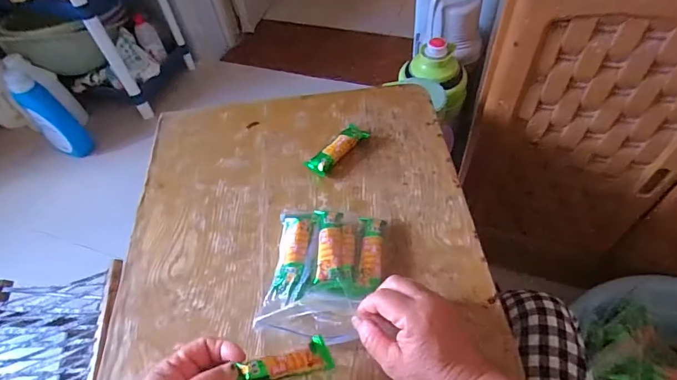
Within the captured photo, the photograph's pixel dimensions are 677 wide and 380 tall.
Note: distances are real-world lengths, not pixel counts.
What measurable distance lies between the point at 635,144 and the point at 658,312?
14.18 inches

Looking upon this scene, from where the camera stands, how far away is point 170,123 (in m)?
0.597

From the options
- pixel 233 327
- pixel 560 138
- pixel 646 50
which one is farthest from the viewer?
pixel 560 138

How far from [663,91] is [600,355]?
1.450 ft

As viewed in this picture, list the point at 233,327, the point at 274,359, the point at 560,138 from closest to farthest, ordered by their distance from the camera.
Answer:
1. the point at 274,359
2. the point at 233,327
3. the point at 560,138

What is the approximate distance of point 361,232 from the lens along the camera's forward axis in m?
0.464

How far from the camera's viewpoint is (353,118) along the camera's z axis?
0.582 meters

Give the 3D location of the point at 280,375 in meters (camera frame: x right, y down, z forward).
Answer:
(-0.047, 0.150, 0.333)

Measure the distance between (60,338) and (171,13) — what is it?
107.2cm

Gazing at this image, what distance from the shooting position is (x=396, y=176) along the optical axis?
0.509 m

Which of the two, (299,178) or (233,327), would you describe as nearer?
(233,327)

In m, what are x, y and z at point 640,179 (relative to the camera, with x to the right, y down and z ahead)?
(0.470, -0.016, 0.641)

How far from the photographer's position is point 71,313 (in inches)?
28.18

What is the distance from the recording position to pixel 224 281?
44.4 centimetres

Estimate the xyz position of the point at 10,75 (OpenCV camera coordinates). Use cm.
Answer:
(-87.1, -30.6, 109.5)

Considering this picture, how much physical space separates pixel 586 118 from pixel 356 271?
1.357ft

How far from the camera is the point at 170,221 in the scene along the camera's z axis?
1.623ft

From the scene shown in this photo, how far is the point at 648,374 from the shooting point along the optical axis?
694 mm

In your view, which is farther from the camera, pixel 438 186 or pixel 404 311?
pixel 438 186

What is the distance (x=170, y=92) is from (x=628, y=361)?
1474mm

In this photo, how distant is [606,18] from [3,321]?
100.8 cm

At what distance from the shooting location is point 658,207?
0.681m

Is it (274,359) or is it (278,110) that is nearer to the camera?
(274,359)
